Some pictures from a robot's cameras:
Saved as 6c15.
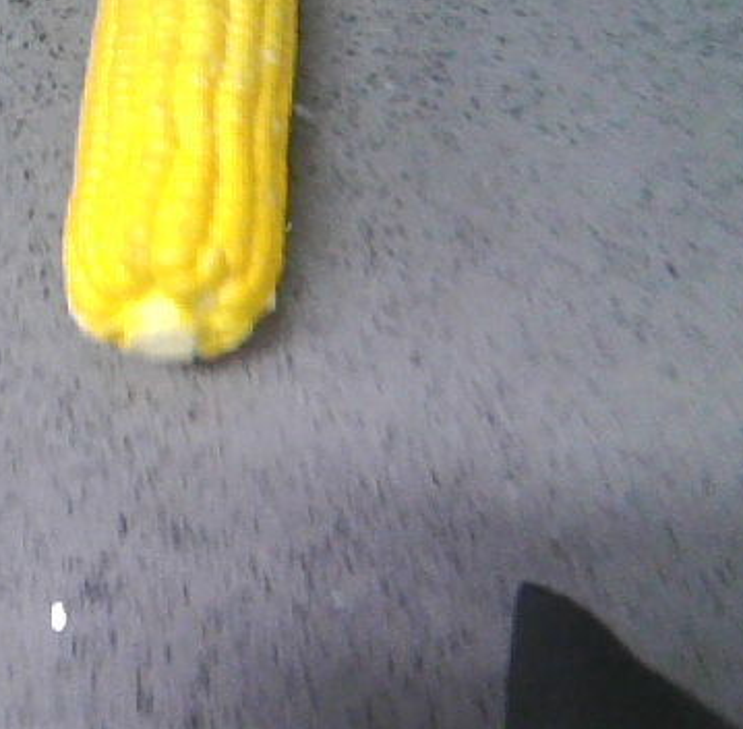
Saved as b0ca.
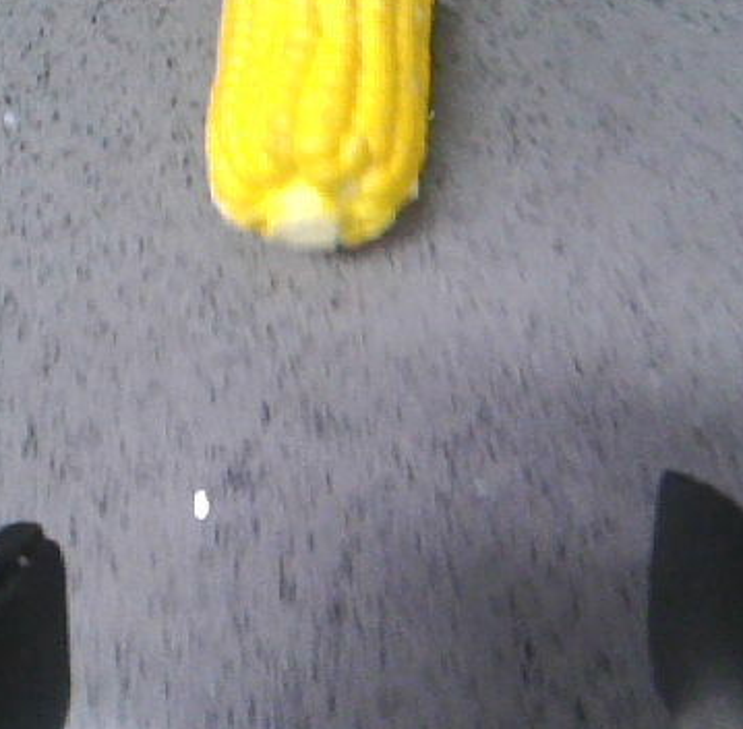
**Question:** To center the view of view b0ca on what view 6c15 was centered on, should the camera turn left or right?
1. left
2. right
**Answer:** 2. right

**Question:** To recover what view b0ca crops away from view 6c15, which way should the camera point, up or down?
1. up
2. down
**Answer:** 1. up

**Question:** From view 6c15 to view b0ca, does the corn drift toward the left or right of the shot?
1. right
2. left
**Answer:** 1. right

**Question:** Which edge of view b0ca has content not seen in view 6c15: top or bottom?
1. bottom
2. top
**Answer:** 1. bottom

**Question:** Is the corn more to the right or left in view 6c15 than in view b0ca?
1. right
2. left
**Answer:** 2. left

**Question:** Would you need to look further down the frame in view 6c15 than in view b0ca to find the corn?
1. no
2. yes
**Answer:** 2. yes

